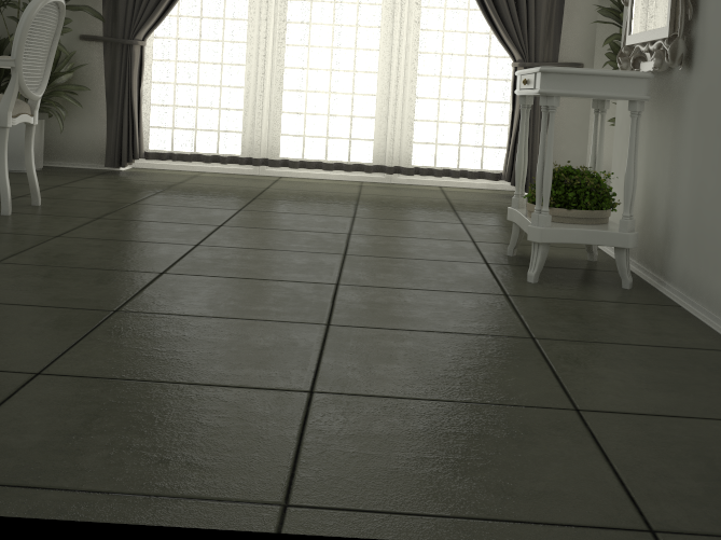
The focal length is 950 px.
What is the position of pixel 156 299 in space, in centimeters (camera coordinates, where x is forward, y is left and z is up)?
(295, 63, -9)

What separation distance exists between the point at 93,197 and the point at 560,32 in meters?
3.37

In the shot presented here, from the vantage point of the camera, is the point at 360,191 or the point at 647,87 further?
the point at 360,191

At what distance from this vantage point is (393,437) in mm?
1916

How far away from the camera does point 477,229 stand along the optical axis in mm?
4950

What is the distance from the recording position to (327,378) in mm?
2260

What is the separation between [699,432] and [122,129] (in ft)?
17.5

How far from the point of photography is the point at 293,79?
267 inches

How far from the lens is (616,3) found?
628 cm

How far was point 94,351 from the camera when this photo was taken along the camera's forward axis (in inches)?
92.8

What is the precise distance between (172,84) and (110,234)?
2.98 m

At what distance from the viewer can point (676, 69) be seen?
3.54 metres

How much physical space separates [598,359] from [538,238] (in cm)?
102

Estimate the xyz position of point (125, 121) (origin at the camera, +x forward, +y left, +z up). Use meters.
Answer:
(6.53, 1.63, 1.03)

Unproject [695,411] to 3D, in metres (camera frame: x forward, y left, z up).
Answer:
(2.19, -0.75, -0.31)

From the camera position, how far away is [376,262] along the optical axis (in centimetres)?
381

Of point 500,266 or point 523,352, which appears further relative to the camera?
point 500,266

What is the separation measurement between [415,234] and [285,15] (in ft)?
8.86

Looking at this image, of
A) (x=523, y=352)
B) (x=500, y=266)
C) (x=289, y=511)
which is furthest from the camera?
(x=500, y=266)

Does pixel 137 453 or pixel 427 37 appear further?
pixel 427 37

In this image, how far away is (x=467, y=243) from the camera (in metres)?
4.45

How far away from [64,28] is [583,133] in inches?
146

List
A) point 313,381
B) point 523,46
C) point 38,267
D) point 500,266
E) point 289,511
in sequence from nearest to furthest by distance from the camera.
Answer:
1. point 289,511
2. point 313,381
3. point 38,267
4. point 500,266
5. point 523,46
